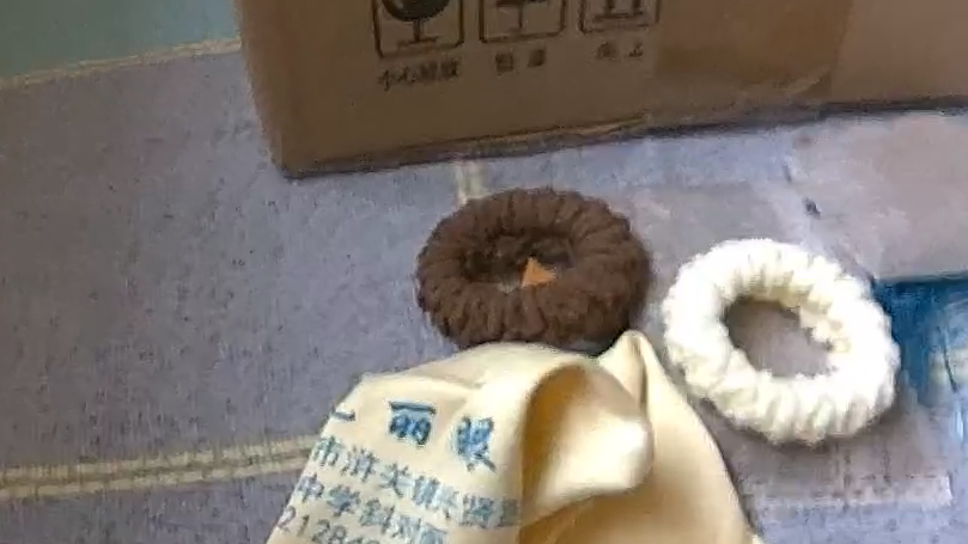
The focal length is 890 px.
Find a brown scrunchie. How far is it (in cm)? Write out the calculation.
Position in the image: (586, 295)
Edge pixels: (416, 263), (648, 273)
Size in pixels = √((648 − 416)² + (273 − 263)²) = 232 px
Physical size ≈ 4.9 cm
Distance = focal length × physical size / size in pixels = 890 × 4.9 / 232 = 18.8 cm
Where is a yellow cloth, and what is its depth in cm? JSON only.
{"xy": [486, 489], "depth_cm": 13.0}
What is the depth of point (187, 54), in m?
0.259
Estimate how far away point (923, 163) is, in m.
0.205
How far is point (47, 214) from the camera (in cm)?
21.7
